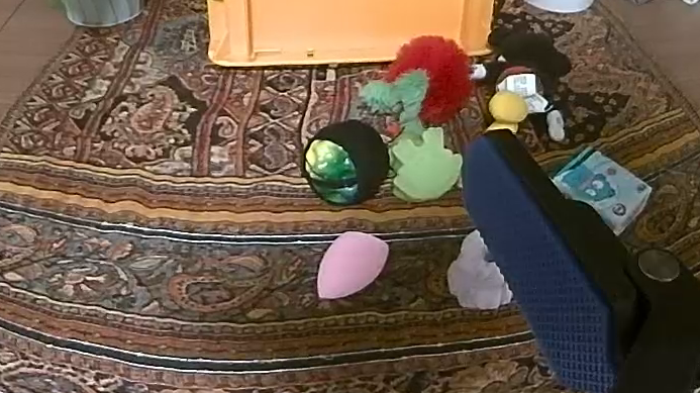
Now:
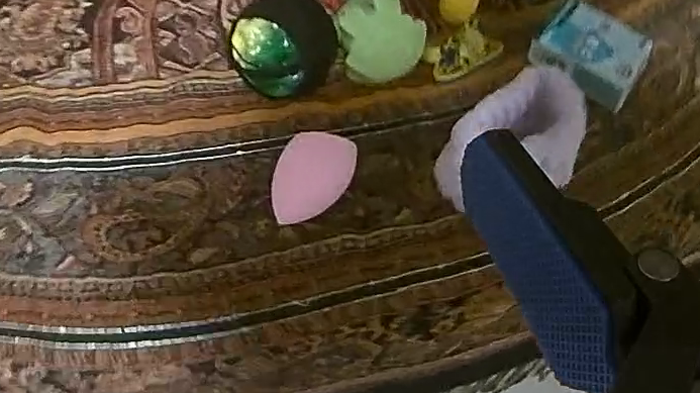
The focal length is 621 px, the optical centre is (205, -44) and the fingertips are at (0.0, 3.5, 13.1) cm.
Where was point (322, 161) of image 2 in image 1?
[360, 254]
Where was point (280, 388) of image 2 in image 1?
out of view
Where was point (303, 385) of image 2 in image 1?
out of view
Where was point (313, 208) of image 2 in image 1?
[348, 289]
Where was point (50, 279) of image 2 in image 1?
[136, 316]
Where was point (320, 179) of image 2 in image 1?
[356, 268]
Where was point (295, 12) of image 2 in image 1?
[359, 138]
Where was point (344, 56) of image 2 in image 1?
[393, 176]
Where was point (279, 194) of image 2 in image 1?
[323, 276]
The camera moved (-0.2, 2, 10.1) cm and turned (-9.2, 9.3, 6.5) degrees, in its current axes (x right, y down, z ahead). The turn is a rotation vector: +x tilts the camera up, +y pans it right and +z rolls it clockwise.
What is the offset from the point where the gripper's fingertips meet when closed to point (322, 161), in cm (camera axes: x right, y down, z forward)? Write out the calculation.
Match in image 1: (360, 254)
Lens distortion: too large to triangulate
Estimated depth: about 28.9 cm
Right of the camera: about 5.8 cm
Down from the camera: about 10.1 cm
From the fingertips = (right, down, depth) - fingertips = (5.8, 10.1, 28.9) - (0.0, 3.5, 13.1) = (5.8, 6.6, 15.8) cm
Between the fingers? no
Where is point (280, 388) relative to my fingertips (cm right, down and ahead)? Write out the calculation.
Match in image 1: out of view, so can't triangulate
Estimated depth: about 21.9 cm
Right of the camera: about 3.2 cm
Down from the camera: about 18.7 cm
From the fingertips = (right, down, depth) - fingertips = (3.2, 18.7, 21.9) - (0.0, 3.5, 13.1) = (3.2, 15.2, 8.8) cm
Between the fingers? no
